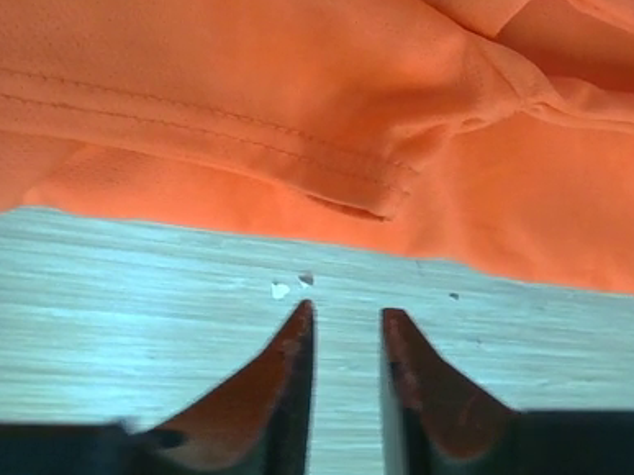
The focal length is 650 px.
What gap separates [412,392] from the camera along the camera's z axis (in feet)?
0.32

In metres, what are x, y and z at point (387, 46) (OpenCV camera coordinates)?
(0.018, -0.047, 0.159)

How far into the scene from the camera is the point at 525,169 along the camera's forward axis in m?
0.21

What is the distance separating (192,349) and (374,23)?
0.15 metres

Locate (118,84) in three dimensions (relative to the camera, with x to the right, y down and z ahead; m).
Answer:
(-0.047, -0.037, 0.157)

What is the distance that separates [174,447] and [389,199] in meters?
0.13

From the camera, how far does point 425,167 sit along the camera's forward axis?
7.68 inches

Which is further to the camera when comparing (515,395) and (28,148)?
(515,395)

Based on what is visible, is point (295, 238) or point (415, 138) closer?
point (415, 138)

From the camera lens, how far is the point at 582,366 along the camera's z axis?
1.035ft

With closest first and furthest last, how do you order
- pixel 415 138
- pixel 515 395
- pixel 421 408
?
1. pixel 421 408
2. pixel 415 138
3. pixel 515 395

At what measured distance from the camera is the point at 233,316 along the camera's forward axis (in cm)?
24.5

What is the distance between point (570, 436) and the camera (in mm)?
39

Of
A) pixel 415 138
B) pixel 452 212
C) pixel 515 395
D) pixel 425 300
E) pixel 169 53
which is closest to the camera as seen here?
pixel 169 53

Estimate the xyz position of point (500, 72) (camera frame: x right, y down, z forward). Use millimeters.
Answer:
(50, -45, 171)

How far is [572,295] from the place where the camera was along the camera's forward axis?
0.914ft

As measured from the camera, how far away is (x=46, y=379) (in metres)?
0.25

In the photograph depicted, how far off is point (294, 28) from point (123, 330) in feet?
0.44

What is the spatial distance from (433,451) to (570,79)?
0.15 meters

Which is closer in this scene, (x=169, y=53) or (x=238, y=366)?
(x=238, y=366)

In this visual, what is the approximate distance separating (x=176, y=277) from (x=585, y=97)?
147mm

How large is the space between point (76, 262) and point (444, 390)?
15.8 centimetres

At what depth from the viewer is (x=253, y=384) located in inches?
3.80
